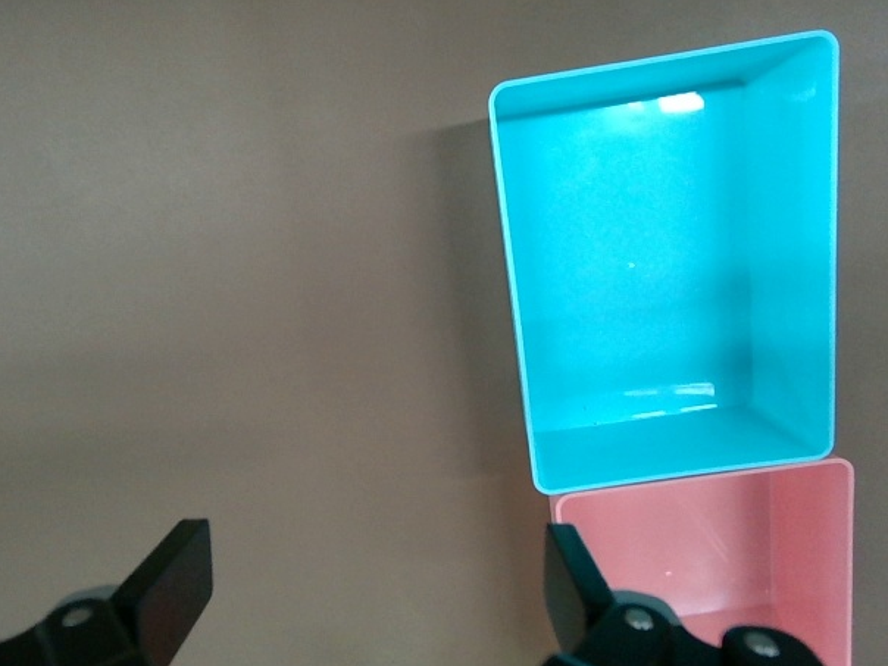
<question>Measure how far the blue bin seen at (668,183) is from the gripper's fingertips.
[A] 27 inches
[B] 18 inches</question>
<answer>[B]</answer>
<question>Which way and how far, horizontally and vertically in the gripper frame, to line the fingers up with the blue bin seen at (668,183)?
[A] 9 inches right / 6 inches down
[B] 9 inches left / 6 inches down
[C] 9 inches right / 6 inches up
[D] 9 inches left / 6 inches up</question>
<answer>[C]</answer>
